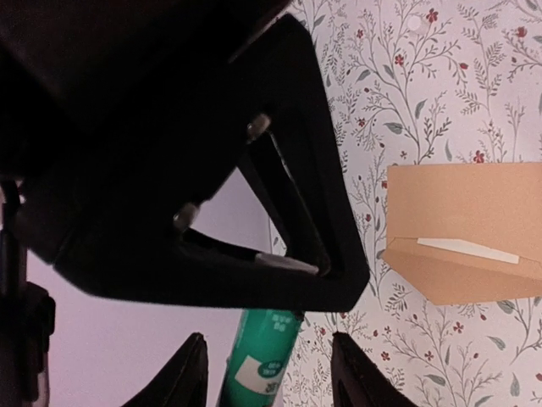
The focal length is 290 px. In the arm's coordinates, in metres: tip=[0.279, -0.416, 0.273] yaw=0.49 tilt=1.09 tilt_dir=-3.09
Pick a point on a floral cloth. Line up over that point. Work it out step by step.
Floral cloth: pixel (432, 80)
Where the gripper would land: (500, 241)
Error right in the image ≈ -0.079 m
Error up in the image ≈ 0.177 m
Image right, in the arm's axes = (cos(yaw), sin(yaw)) = (cos(0.49), sin(0.49)) = (0.882, 0.471)
Image up, in the arm's axes = (-sin(yaw), cos(yaw)) = (-0.471, 0.882)
Move = error right × image right + error up × image up = -0.079 × (0.882, 0.471) + 0.177 × (-0.471, 0.882) = (-0.153, 0.119) m
Target = tip + move = (0.279, -0.416) + (-0.153, 0.119) = (0.126, -0.297) m
Length of the move = √((-0.153)² + 0.119²) = 0.194 m
Lined up already (within 0.02 m)? 0.194 ≥ 0.02, so no
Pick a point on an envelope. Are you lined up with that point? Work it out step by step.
Envelope: pixel (463, 242)
Where the gripper would land: (500, 241)
Error right in the image ≈ -0.043 m
Error up in the image ≈ -0.006 m
Image right, in the arm's axes = (cos(yaw), sin(yaw)) = (cos(0.49), sin(0.49)) = (0.882, 0.471)
Image up, in the arm's axes = (-sin(yaw), cos(yaw)) = (-0.471, 0.882)
Move = error right × image right + error up × image up = -0.043 × (0.882, 0.471) + (-0.006) × (-0.471, 0.882) = (-0.035, -0.026) m
Target = tip + move = (0.279, -0.416) + (-0.035, -0.026) = (0.244, -0.442) m
Length of the move = √((-0.035)² + (-0.026)²) = 0.044 m
Lined up (within 0.02 m)? 0.044 ≥ 0.02, so no
